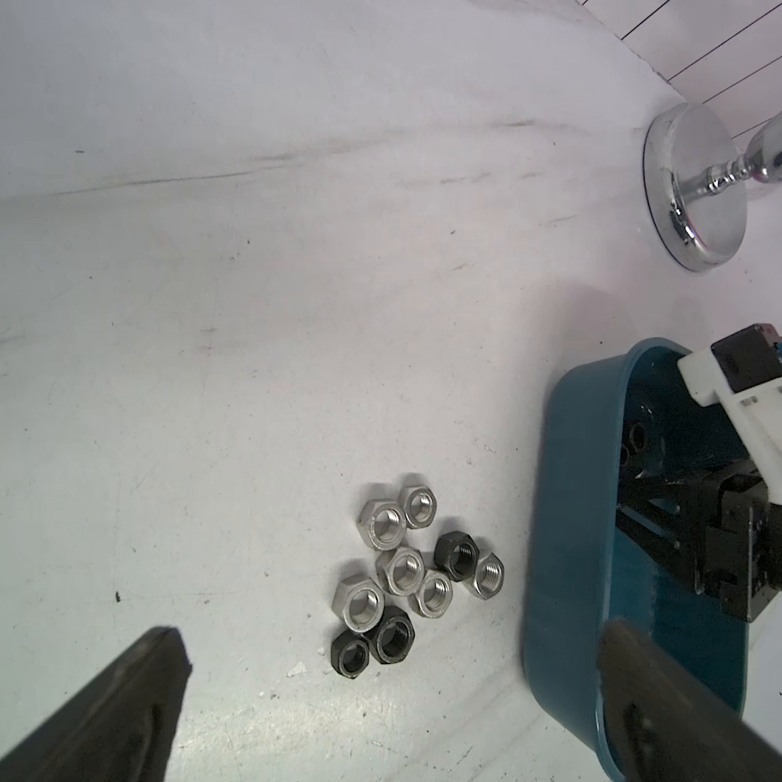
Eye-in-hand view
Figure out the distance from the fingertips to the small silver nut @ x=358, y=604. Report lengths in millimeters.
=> 149mm
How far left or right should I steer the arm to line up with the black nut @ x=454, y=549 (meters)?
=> 0.049m right
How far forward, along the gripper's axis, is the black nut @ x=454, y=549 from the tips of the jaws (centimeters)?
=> 13.2cm
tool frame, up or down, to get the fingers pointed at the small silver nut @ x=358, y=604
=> down
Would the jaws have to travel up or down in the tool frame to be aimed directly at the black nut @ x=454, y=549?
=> down
